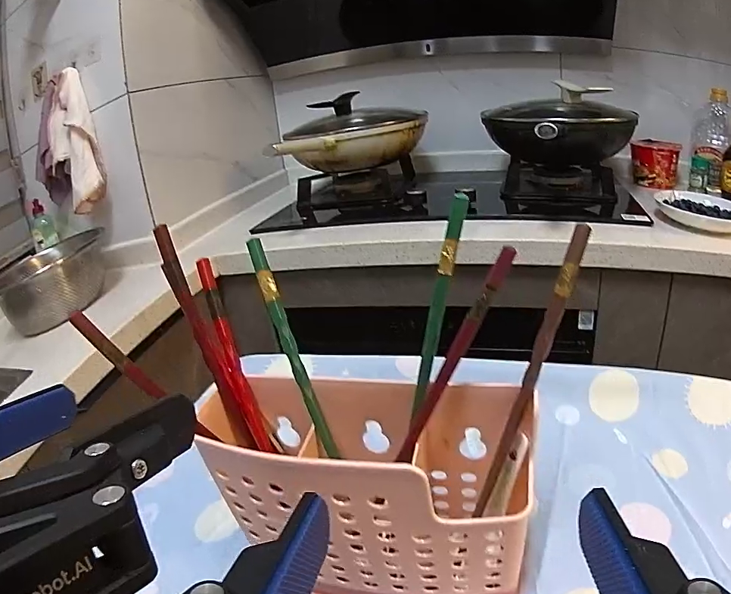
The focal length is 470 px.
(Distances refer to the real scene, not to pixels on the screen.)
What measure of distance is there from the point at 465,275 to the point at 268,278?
50.9cm

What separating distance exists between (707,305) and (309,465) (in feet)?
2.31

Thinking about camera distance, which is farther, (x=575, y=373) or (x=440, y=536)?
(x=575, y=373)

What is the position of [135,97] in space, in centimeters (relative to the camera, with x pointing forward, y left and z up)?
(79.0, 46.6, 40.8)

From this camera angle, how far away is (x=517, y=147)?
840mm

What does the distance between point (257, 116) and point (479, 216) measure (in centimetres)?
76.0

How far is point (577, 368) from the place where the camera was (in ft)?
1.37

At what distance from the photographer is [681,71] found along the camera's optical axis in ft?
2.98

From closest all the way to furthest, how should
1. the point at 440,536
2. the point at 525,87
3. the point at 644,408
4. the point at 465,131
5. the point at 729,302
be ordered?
the point at 440,536 → the point at 644,408 → the point at 729,302 → the point at 525,87 → the point at 465,131

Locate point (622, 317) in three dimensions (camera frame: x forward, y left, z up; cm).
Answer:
(67.9, -41.1, -2.2)

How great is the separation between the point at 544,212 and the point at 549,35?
0.53 metres

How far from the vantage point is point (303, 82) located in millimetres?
1244

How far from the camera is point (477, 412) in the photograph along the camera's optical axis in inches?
9.60

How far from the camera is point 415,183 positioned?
3.544 feet

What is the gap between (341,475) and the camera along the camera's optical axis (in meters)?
0.20

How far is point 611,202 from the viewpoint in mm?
785

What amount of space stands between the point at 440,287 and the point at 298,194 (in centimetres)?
84.0

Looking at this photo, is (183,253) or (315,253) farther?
(183,253)

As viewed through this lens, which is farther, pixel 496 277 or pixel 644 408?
pixel 644 408

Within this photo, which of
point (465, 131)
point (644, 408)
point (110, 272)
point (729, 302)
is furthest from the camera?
point (465, 131)

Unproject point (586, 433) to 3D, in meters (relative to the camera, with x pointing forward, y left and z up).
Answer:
(0.372, -0.196, -0.119)

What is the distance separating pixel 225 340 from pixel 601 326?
0.63m

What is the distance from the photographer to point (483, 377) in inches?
17.31
